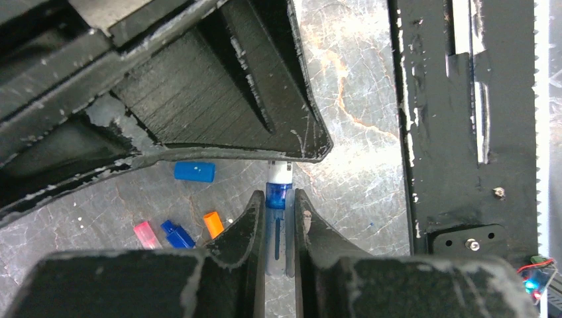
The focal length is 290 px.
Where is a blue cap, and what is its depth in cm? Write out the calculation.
Position in the image: (192, 171)
Opposite edges: (174, 169), (214, 173)
Size in pixels = √((214 − 174)² + (173 − 169)²) = 40 px
Actual size ≈ 3.2 cm
Depth = focal length × actual size / size in pixels = 290 × 3.2 / 40 = 23.2 cm
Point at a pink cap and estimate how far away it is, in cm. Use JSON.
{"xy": [143, 230], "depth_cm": 24.6}
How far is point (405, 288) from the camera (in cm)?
3.3
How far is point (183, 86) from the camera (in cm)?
8.3
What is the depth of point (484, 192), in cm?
25.9
